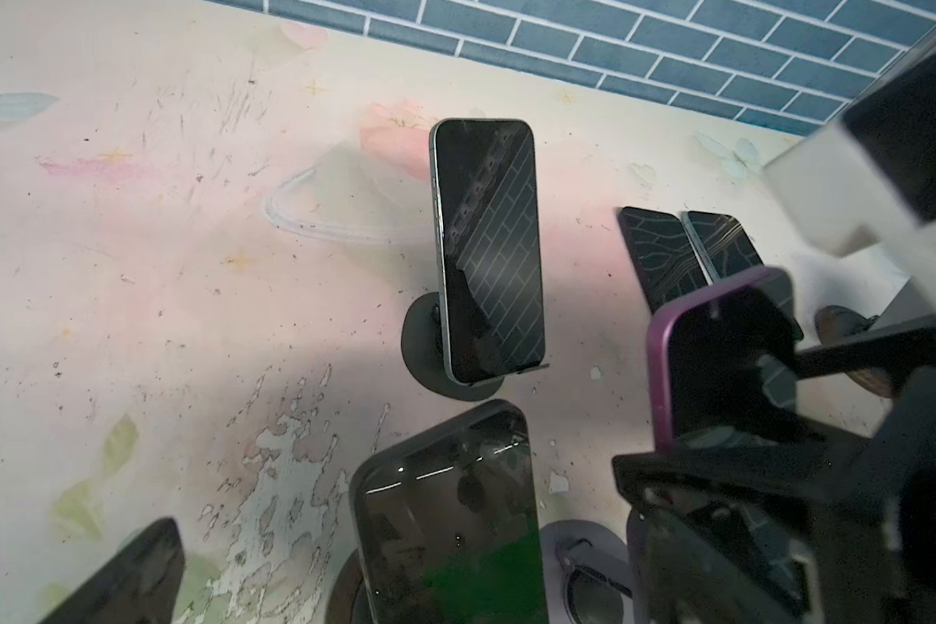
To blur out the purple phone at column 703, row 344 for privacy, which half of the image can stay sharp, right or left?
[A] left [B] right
[A]
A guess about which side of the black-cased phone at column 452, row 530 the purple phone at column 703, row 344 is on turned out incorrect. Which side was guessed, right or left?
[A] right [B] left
[B]
